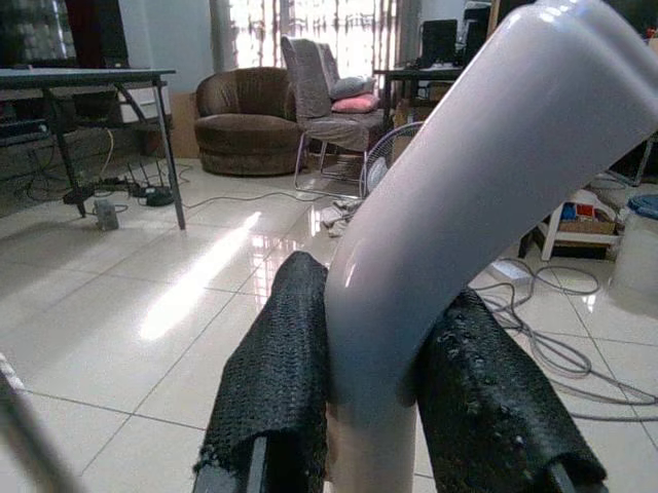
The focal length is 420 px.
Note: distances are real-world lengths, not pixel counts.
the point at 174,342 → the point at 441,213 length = 43.6 inches
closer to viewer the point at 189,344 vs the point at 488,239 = The point at 488,239
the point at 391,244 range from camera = 2.7 inches
